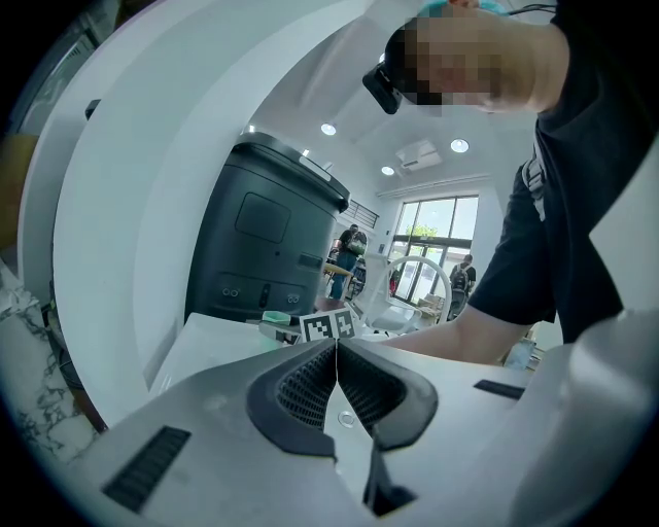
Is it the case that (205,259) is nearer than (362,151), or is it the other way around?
(205,259)

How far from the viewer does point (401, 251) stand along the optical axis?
6.376 metres

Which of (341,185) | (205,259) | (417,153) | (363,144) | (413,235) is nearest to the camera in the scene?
(205,259)

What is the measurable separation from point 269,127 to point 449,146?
598.6 centimetres

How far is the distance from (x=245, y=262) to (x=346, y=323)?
363 millimetres

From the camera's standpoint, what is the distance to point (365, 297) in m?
1.313

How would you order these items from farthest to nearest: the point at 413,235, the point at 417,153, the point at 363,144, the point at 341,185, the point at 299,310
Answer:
the point at 413,235
the point at 363,144
the point at 417,153
the point at 299,310
the point at 341,185

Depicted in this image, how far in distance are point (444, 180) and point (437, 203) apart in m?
1.150

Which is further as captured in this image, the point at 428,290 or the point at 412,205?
the point at 412,205

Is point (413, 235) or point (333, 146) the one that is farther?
point (413, 235)

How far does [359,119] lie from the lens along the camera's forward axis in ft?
12.626

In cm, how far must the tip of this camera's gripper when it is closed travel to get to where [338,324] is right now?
15.5

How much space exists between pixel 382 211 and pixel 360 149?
3077mm

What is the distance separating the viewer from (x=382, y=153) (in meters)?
5.050

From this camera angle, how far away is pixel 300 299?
61.5 cm

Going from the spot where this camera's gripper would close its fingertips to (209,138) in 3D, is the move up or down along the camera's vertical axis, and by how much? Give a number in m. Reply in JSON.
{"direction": "up", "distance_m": 0.265}

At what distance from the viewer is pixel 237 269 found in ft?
1.436

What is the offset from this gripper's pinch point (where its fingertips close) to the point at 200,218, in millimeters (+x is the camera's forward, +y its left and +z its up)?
(194, 325, 159)

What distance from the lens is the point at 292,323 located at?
0.352m

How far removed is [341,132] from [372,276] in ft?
18.953

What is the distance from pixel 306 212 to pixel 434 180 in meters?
6.174

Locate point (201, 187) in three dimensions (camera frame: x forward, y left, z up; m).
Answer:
(0.247, 0.267, 0.154)

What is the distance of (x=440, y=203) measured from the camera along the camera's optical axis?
16.823 feet

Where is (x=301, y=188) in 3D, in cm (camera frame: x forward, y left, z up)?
(50.1, 10.4, 25.4)

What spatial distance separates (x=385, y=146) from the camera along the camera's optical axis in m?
4.654

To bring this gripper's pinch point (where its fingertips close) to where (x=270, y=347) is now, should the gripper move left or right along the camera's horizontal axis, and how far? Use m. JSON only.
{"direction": "left", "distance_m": 0.147}

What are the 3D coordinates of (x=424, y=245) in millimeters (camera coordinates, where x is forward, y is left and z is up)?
(5496, -3623, 657)
